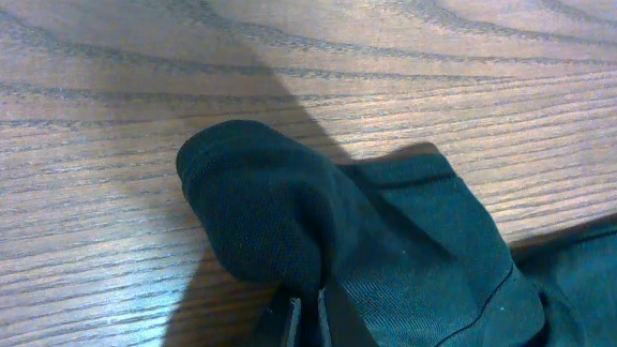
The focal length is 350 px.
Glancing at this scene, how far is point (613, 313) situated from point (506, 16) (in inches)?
7.80

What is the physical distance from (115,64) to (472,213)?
0.190 metres

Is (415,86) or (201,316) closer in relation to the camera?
(201,316)

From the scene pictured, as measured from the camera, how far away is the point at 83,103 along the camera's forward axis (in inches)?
5.70

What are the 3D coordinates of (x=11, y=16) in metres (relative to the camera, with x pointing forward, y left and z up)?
(0.136, 0.119, 0.063)

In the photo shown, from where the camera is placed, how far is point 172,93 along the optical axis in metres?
0.154

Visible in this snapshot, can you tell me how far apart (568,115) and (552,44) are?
0.044 meters

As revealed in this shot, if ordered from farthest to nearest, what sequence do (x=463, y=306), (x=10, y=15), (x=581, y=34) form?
(x=581, y=34), (x=463, y=306), (x=10, y=15)

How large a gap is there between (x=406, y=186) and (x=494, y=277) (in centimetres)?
7.2

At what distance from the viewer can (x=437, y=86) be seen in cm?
18.8

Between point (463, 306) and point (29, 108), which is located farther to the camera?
point (463, 306)

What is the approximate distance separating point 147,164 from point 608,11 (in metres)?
0.286

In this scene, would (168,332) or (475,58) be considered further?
(475,58)

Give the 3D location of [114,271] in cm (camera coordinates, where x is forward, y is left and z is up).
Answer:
(15.2, 8.6, -4.3)

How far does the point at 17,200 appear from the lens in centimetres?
14.1

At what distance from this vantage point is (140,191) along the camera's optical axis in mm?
153

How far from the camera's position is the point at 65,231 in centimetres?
14.7

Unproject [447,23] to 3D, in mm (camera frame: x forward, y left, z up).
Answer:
(187, -75, 82)

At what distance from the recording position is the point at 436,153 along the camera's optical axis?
0.190 m

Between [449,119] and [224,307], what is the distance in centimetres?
15.2

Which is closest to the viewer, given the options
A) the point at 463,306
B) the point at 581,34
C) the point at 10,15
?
the point at 10,15

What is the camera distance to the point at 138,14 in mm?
148

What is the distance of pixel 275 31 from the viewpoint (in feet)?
0.537
